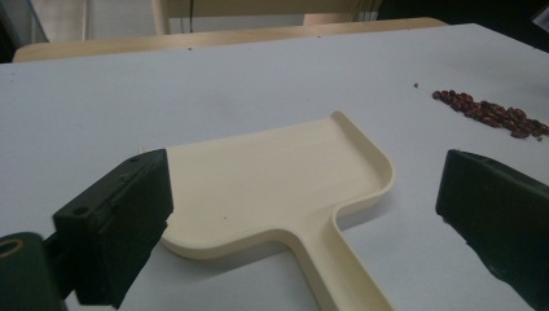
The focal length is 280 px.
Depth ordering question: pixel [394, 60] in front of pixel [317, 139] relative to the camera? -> nope
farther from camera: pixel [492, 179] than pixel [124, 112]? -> nope
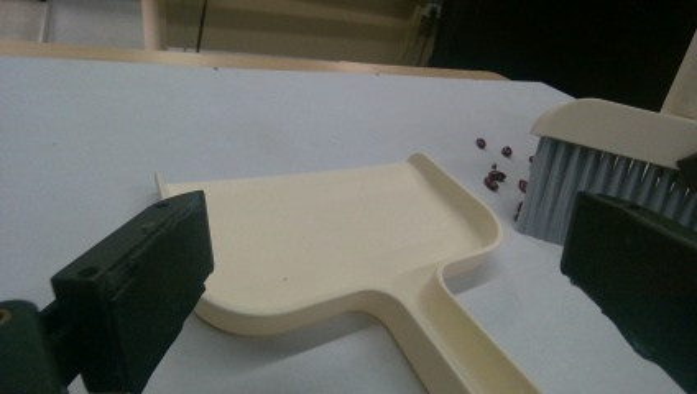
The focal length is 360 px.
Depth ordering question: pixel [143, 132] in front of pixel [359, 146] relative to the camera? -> yep
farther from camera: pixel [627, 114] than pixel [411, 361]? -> yep
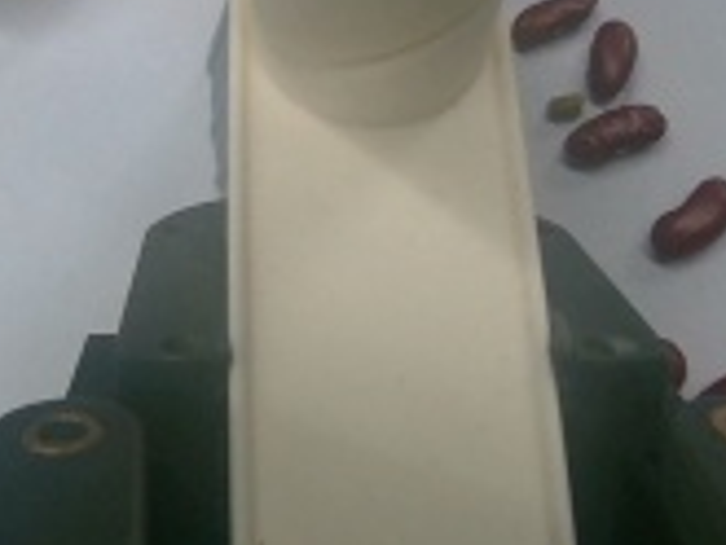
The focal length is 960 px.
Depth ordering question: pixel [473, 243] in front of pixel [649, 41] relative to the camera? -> yep
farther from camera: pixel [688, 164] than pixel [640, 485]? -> yep
